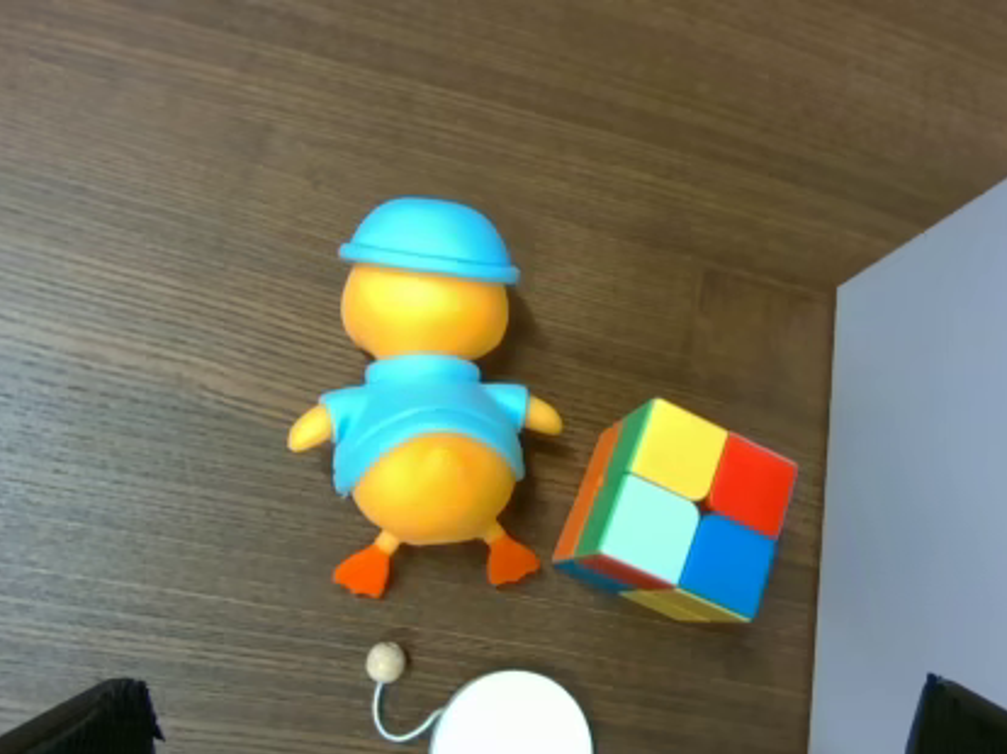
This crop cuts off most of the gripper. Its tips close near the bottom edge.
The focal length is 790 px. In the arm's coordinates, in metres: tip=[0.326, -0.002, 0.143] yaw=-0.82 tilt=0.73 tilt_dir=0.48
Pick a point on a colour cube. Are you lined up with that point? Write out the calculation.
Colour cube: pixel (672, 526)
Going straight down, the gripper lands at: (413, 664)
Error right in the image ≈ 0.066 m
Error up in the image ≈ 0.038 m
Image right, in the arm's axes = (cos(yaw), sin(yaw)) = (cos(-0.82), sin(-0.82)) = (0.682, -0.731)
Image up, in the arm's axes = (-sin(yaw), cos(yaw)) = (0.731, 0.682)
Move = error right × image right + error up × image up = 0.066 × (0.682, -0.731) + 0.038 × (0.731, 0.682) = (0.073, -0.022) m
New position = tip + move = (0.326, -0.002) + (0.073, -0.022) = (0.399, -0.024) m
Distance to move = √(0.073² + (-0.022)²) = 0.076 m
Lined up (within 0.02 m)? 0.076 ≥ 0.02, so no
